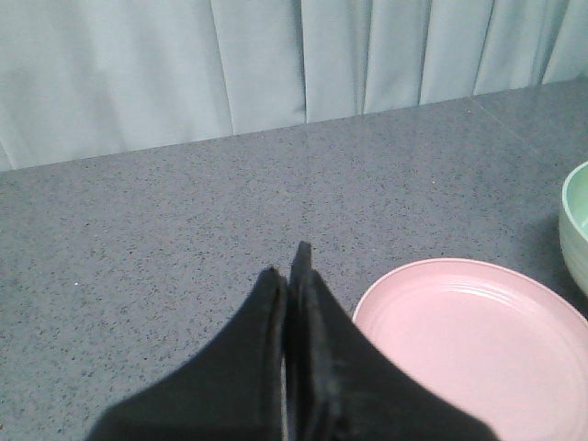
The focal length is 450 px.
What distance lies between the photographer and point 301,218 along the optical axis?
0.536 meters

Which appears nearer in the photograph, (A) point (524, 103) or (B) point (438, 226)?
(B) point (438, 226)

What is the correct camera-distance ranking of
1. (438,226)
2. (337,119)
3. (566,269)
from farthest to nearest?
1. (337,119)
2. (438,226)
3. (566,269)

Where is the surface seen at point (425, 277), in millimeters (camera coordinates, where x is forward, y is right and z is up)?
(429, 125, -73)

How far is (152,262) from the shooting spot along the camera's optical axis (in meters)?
0.493

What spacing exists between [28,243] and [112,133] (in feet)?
0.651

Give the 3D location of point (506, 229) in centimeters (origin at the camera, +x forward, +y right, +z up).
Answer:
(49.9, 23.3, -3.2)

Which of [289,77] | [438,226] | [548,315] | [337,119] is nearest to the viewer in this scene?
[548,315]

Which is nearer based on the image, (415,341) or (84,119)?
(415,341)

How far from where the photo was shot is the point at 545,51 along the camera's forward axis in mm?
743

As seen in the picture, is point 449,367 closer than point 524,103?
Yes

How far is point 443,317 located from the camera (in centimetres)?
40.7

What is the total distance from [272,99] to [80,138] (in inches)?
11.08

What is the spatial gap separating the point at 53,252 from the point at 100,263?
0.213 ft

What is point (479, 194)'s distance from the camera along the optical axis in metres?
0.551

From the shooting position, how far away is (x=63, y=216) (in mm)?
567

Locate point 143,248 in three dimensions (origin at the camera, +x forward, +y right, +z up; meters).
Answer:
(0.511, -0.171, -0.055)

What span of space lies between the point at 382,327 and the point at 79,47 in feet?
1.629

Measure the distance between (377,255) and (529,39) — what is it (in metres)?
0.490

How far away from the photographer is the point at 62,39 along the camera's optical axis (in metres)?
0.563

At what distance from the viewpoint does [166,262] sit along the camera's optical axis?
0.492 m

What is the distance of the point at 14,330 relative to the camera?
434 mm

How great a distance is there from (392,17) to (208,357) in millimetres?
652
